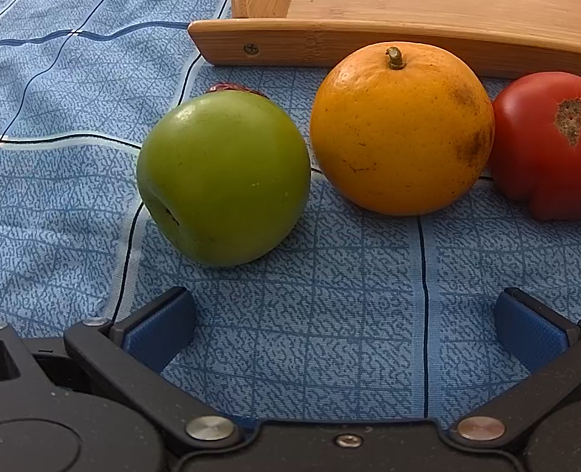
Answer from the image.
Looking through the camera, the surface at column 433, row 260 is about 0.154 m away.
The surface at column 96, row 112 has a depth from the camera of 0.211 m.
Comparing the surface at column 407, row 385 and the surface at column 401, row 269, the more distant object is the surface at column 401, row 269.
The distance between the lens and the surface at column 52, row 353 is 0.089 m.
